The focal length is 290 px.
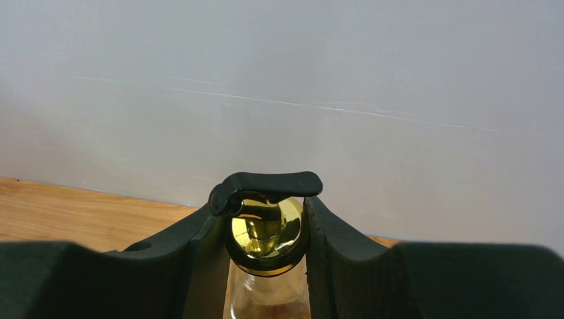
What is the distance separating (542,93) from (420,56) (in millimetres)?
105

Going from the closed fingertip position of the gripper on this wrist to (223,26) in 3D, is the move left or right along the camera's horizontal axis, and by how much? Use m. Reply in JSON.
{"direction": "left", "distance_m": 0.039}

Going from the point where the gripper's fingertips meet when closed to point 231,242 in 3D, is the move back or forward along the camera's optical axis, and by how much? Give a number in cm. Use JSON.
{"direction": "back", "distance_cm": 4.0}

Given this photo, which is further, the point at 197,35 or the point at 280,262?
the point at 197,35

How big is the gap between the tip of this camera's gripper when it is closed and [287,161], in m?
0.19

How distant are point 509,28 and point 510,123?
94 mm

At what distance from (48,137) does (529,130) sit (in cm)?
54.5

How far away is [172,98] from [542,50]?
311 mm

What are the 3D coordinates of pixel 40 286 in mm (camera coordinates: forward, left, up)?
(32, 27, -15)

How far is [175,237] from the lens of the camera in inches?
3.26

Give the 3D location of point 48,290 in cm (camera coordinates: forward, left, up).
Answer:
(3.4, 2.7, -1.6)

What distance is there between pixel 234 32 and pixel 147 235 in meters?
0.34

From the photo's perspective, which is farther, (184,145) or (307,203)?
(184,145)

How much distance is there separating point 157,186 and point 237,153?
6.53 inches

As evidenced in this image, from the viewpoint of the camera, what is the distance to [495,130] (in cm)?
26.0

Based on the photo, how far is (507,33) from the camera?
0.20 metres

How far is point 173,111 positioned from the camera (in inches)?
12.01

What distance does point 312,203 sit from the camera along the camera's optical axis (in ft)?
0.39

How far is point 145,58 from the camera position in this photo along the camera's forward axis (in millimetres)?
260

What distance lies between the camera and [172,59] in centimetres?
25.6

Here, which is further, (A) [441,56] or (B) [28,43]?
(B) [28,43]

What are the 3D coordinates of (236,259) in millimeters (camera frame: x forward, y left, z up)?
(110, 17, -39)

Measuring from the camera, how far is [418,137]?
0.922ft

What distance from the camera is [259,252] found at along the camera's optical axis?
108 millimetres

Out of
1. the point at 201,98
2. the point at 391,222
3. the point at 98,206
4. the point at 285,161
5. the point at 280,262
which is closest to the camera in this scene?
the point at 280,262

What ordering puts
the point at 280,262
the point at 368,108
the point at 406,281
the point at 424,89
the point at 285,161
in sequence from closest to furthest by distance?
the point at 406,281 < the point at 280,262 < the point at 424,89 < the point at 368,108 < the point at 285,161

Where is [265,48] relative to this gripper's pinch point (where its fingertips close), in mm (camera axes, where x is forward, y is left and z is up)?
(85, 5, 109)
